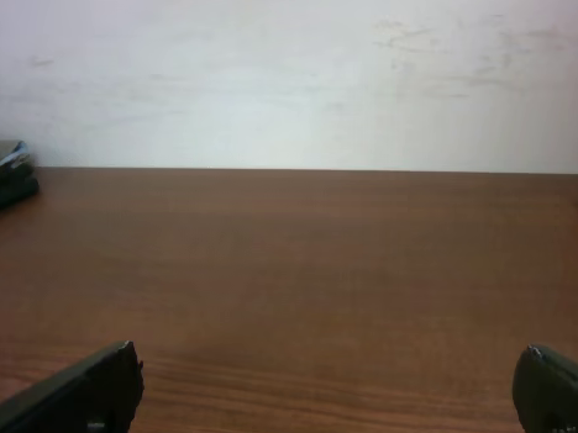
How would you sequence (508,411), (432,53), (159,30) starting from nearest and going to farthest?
1. (508,411)
2. (432,53)
3. (159,30)

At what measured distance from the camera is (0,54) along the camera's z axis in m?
0.656

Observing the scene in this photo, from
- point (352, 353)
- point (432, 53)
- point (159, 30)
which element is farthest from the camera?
point (159, 30)

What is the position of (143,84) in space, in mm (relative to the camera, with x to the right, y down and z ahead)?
(-217, -200, 627)

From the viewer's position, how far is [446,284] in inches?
14.51

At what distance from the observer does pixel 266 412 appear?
0.902ft

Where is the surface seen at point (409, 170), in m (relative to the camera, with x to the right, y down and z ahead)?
(0.185, -0.070, 0.600)

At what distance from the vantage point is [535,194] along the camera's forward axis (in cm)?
50.4

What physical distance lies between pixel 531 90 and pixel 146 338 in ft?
1.778

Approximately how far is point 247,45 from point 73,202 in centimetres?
33.5

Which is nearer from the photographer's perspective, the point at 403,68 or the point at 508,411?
the point at 508,411

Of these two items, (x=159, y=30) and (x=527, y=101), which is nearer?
(x=527, y=101)

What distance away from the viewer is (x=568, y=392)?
7.0 cm

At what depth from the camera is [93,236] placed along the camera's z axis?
51.1 cm

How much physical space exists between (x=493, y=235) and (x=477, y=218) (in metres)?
0.037

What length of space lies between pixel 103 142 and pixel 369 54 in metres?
0.458

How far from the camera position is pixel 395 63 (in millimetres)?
529

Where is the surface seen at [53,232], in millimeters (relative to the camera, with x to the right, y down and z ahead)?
(-293, 20, 530)

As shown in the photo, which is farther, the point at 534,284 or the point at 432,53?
the point at 432,53

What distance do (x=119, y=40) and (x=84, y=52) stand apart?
62 mm

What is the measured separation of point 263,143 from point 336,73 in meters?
0.157

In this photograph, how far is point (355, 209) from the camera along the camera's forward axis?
0.511 meters

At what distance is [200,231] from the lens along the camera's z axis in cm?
49.9
